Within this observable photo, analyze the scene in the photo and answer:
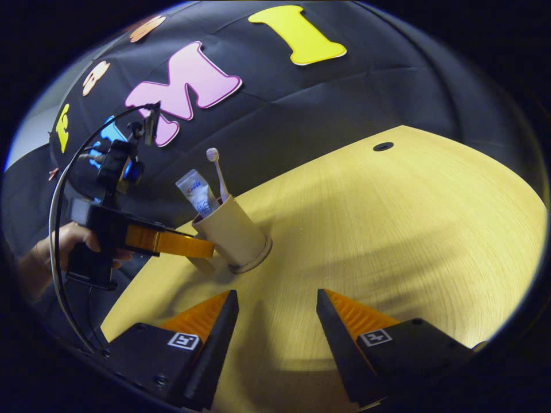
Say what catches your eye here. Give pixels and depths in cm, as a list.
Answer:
- coaster [254, 262]: 25.2 cm

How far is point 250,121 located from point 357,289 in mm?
509

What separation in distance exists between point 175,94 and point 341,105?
1.607ft

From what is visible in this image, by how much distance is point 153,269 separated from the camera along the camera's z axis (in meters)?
0.53

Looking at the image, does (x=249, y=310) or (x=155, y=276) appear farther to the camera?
(x=155, y=276)

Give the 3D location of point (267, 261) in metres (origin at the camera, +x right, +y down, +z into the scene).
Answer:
(-0.010, 0.086, 0.246)

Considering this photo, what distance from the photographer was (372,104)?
0.40 m

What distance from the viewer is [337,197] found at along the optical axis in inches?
11.39

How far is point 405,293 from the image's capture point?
102mm

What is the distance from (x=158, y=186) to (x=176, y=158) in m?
0.18

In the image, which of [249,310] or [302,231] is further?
[302,231]

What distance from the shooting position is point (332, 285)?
0.502 ft

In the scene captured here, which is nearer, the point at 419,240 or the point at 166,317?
the point at 419,240

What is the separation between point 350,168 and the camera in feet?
1.16

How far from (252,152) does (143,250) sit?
45.3 centimetres

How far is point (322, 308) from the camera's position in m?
0.11

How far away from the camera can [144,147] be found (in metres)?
0.51

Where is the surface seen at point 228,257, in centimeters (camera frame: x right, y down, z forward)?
(-7.0, 8.7, 26.2)
